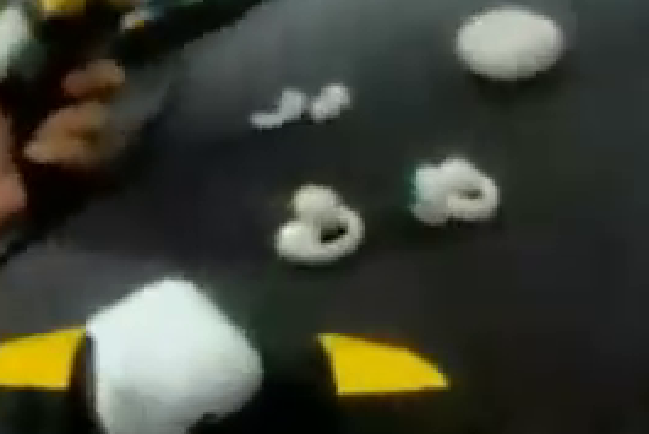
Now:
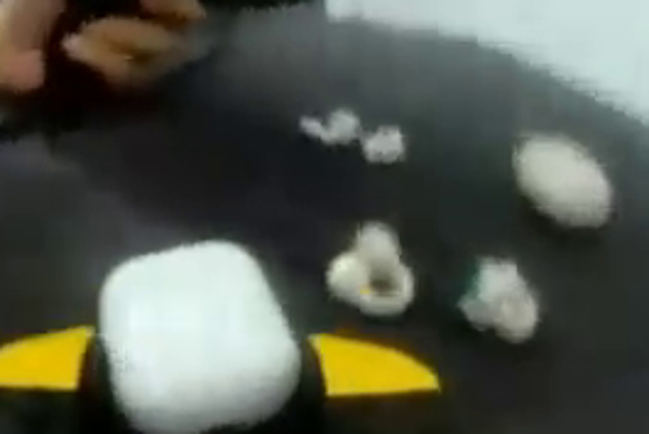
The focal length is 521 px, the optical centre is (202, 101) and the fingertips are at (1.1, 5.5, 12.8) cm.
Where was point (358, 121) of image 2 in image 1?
[302, 91]
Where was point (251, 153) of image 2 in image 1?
[215, 168]
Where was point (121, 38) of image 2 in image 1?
[70, 129]
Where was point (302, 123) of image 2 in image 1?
[253, 120]
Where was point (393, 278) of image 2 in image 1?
[341, 224]
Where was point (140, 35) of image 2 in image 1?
[84, 119]
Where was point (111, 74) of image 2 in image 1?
[74, 161]
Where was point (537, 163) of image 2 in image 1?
[479, 36]
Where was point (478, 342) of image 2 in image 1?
[435, 239]
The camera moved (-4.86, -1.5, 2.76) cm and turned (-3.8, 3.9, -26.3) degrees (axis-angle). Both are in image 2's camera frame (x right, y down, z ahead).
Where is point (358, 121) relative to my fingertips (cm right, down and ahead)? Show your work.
Match in image 1: (302, 91)
Lens distortion: small
Without the rotation = (302, 91) rotated by (3.8, -3.9, 26.3) degrees = (269, 95)
Disparity in x = 269 − 358 = -89 px
Pixels from centre = 269 − 202 = 67 px
Depth = (focal length × move right − pixels from centre × move ahead) ÷ disparity = (521 × (-4.86) − 67 × 2.76) ÷ (-89) = (-2532.06 − 184.92) ÷ (-89) = -2716.98 ÷ (-89) = 30.5 cm
Right of the camera ≈ 9.5 cm
Down from the camera ≈ 1.2 cm
From the fingertips = (right, down, depth) − fingertips = (9.5, 1.2, 30.5) − (1.1, 5.5, 12.8) = (8.4, -4.3, 17.7) cm
Between the fingers? no
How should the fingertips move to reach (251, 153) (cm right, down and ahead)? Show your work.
Match in image 1: (215, 168)
Lens distortion: small
Without the rotation = (215, 168) rotated by (3.8, -3.9, 26.3) degrees = (158, 125)
Disparity in x = 158 − 251 = -93 px
Pixels from centre = 158 − 202 = -44 px
Depth = (focal length × move right − pixels from centre × move ahead) ÷ disparity = (521 × (-4.86) − (-44) × 2.76) ÷ (-93) = (-2532.06 − (-121.44)) ÷ (-93) = -2410.62 ÷ (-93) = 25.9 cm
Right of the camera = (x − centre x) × depth ÷ focal length = (251 − 202) × 25.9 ÷ 521 = 2.4 cm
Down from the camera = (y − centre y) × depth ÷ focal length = (153 − 101) × 25.9 ÷ 521 = 2.6 cm
From the fingertips = (right, down, depth) − fingertips = (2.4, 2.6, 25.9) − (1.1, 5.5, 12.8) = (1.3, -2.9, 13.1) cm
Between the fingers? no
